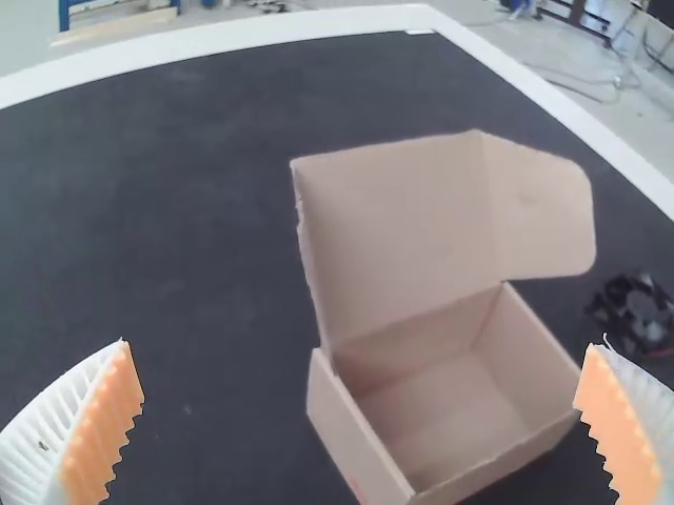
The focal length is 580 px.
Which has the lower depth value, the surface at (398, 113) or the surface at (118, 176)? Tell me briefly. The surface at (118, 176) is closer to the camera.
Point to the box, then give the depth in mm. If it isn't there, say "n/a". (442, 422), 463 mm
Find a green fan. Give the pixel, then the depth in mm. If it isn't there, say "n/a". n/a
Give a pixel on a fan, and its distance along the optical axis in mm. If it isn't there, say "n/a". (632, 317), 569 mm
